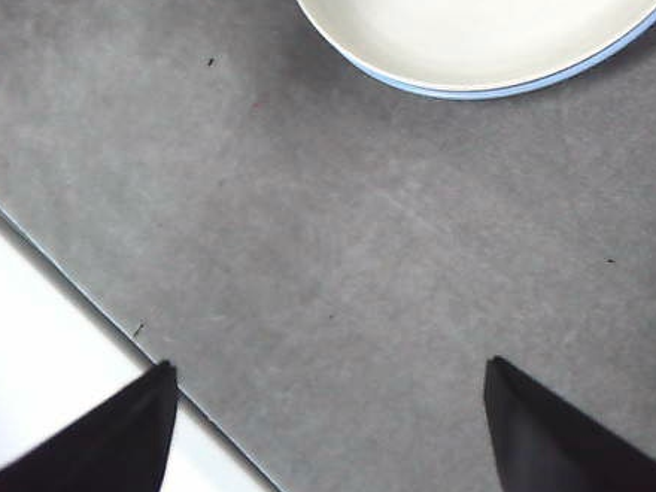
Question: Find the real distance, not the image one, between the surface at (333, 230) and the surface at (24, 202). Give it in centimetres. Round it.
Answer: 21 centimetres

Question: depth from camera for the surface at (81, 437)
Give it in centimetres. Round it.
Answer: 9 centimetres

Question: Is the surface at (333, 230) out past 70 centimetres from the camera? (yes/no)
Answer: no

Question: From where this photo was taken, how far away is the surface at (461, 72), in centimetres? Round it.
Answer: 31 centimetres

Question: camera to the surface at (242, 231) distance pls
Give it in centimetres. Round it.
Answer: 36 centimetres

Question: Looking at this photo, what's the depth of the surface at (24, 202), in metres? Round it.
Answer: 0.42 metres

